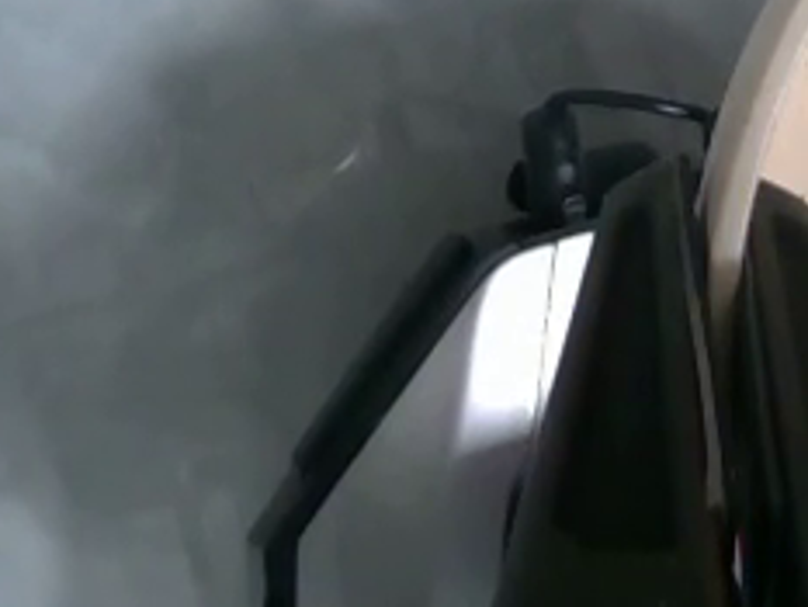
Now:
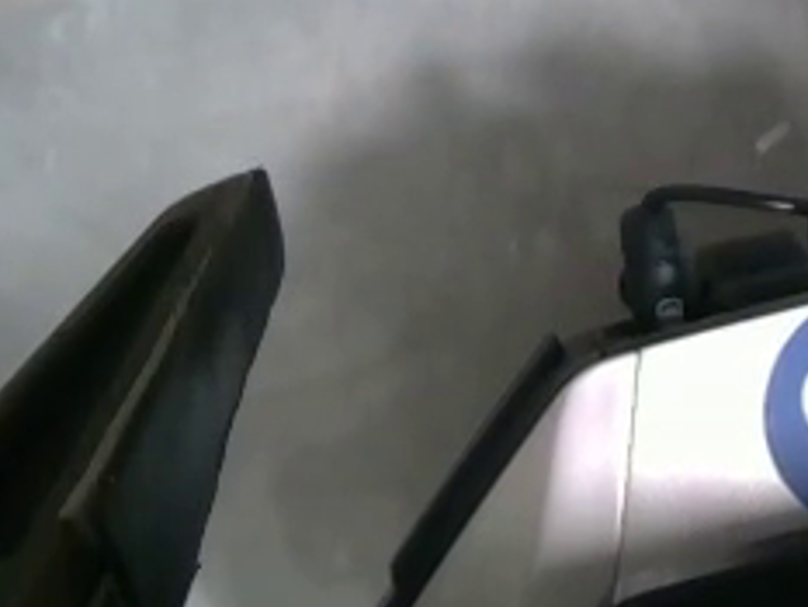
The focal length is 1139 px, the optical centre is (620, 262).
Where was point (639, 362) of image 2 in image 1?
[555, 254]
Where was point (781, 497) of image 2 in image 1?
hidden
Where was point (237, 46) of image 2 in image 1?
out of view
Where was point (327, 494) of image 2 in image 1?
[164, 405]
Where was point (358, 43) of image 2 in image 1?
out of view
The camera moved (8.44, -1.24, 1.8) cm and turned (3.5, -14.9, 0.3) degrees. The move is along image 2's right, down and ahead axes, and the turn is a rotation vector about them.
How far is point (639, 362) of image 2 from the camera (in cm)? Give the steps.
Match in image 1: (555, 254)
Lens distortion: small
With the camera's turn undone = (555, 254) rotated by (-3.5, 14.9, -0.3) degrees = (855, 324)
Parallax in x = 855 − 639 = 216 px
Pixels from centre = 855 − 620 = 235 px
Depth = (focal length × move right − pixels from centre × move ahead) / parallax = (1139 × 8.44 − 235 × 1.8) / 216 = (9613.16 − 423) / 216 = 9190.16 / 216 = 42.5 cm
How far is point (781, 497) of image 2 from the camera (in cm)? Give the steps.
Match in image 1: hidden, so can't triangulate
Depth ≈ 45.7 cm
